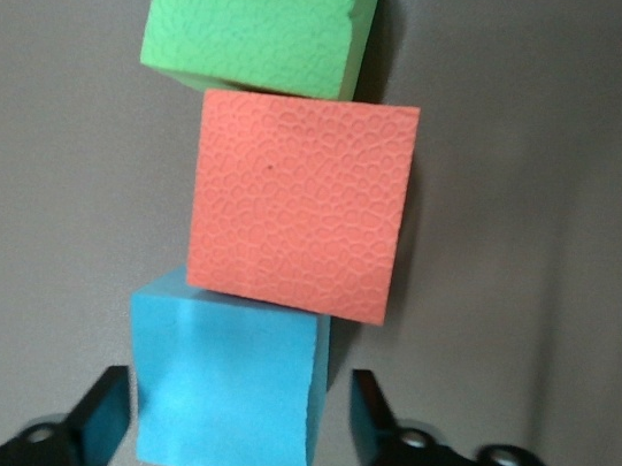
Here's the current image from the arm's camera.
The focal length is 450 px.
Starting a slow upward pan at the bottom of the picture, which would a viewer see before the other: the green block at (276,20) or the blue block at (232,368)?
The blue block.
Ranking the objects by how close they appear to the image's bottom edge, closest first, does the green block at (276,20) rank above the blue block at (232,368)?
No.
